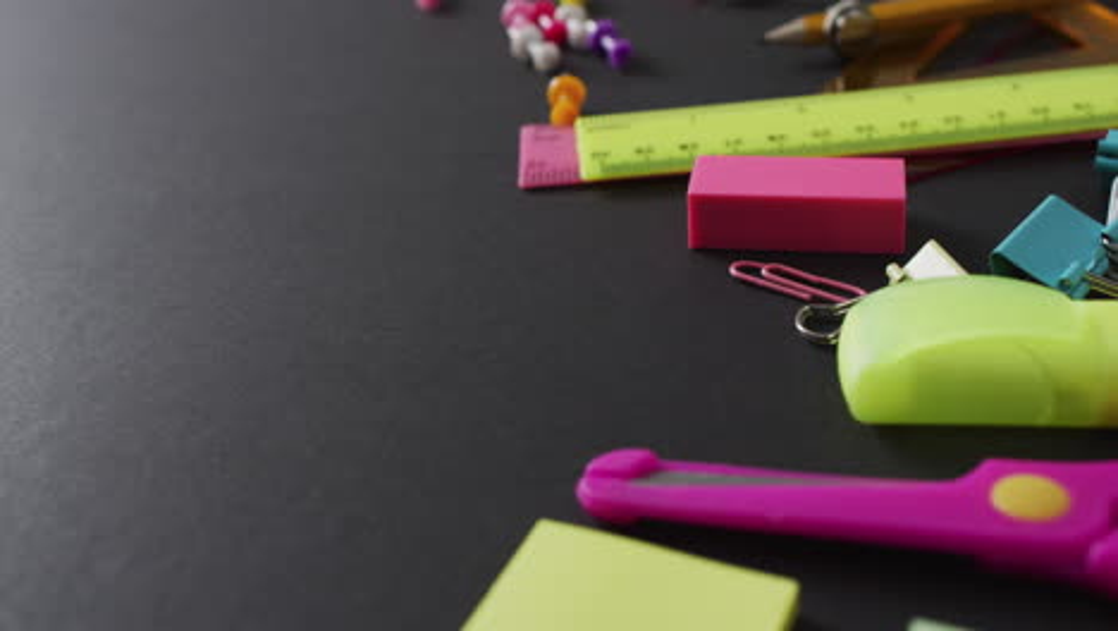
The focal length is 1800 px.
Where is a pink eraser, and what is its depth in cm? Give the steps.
Location: (796, 204)
Edge pixels: (689, 201), (904, 206)
Apparent span = √((904 − 689)² + (206 − 201)²) = 215 px
Real span ≈ 4.0 cm
Distance = focal length × real span ÷ apparent span = 1800 × 4.0 ÷ 215 = 33.5 cm
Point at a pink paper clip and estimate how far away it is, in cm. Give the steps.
Location: (794, 283)
Edge pixels: (729, 266), (863, 295)
Apparent span = √((863 − 729)² + (295 − 266)²) = 137 px
Real span ≈ 2.5 cm
Distance = focal length × real span ÷ apparent span = 1800 × 2.5 ÷ 137 = 32.8 cm
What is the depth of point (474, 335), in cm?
33.0
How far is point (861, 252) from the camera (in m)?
0.339
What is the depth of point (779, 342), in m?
0.321
